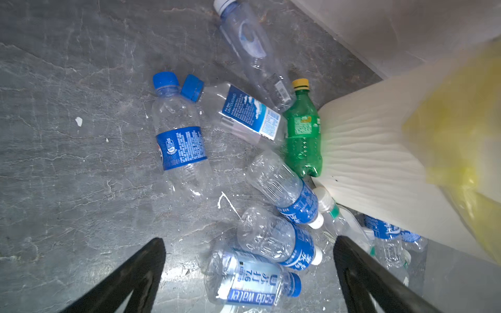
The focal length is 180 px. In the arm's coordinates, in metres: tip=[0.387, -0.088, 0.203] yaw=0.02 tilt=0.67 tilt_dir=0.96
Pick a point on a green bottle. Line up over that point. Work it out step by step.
Green bottle: at (303, 157)
Where the gripper would land: (195, 193)
Error right in the image ~ 0.166 m
Error up in the image ~ 0.050 m
Image right, in the arm's axes = (cos(yaw), sin(yaw)) = (cos(0.02), sin(0.02)) = (1.000, 0.020)
Image up, in the arm's axes = (-sin(yaw), cos(yaw)) = (-0.020, 1.000)
Move = error right * image right + error up * image up = 0.166 * (1.000, 0.020) + 0.050 * (-0.020, 1.000) = (0.165, 0.053) m
New position = tip + move = (0.387, -0.088) + (0.165, 0.053) = (0.552, -0.035) m
Distance to move = sqrt(0.165**2 + 0.053**2) = 0.173 m
Lined up already (within 0.02 m)? 0.173 >= 0.02, so no
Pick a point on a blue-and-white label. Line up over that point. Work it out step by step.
Blue-and-white label: at (180, 142)
Where the gripper would land: (195, 193)
Error right in the image ~ -0.026 m
Error up in the image ~ 0.064 m
Image right, in the arm's axes = (cos(yaw), sin(yaw)) = (cos(0.02), sin(0.02)) = (1.000, 0.020)
Image up, in the arm's axes = (-sin(yaw), cos(yaw)) = (-0.020, 1.000)
Move = error right * image right + error up * image up = -0.026 * (1.000, 0.020) + 0.064 * (-0.020, 1.000) = (-0.027, 0.063) m
New position = tip + move = (0.387, -0.088) + (-0.027, 0.063) = (0.360, -0.025) m
Distance to move = sqrt((-0.027)**2 + 0.063**2) = 0.069 m
Lined up already (within 0.02 m)? 0.069 >= 0.02, so no
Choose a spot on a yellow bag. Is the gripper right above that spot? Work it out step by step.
Yellow bag: at (447, 129)
Where the gripper would land: (195, 193)
Error right in the image ~ 0.197 m
Error up in the image ~ 0.071 m
Image right, in the arm's axes = (cos(yaw), sin(yaw)) = (cos(0.02), sin(0.02)) = (1.000, 0.020)
Image up, in the arm's axes = (-sin(yaw), cos(yaw)) = (-0.020, 1.000)
Move = error right * image right + error up * image up = 0.197 * (1.000, 0.020) + 0.071 * (-0.020, 1.000) = (0.196, 0.075) m
New position = tip + move = (0.387, -0.088) + (0.196, 0.075) = (0.583, -0.013) m
Distance to move = sqrt(0.196**2 + 0.075**2) = 0.210 m
Lined up (within 0.02 m)? 0.210 >= 0.02, so no
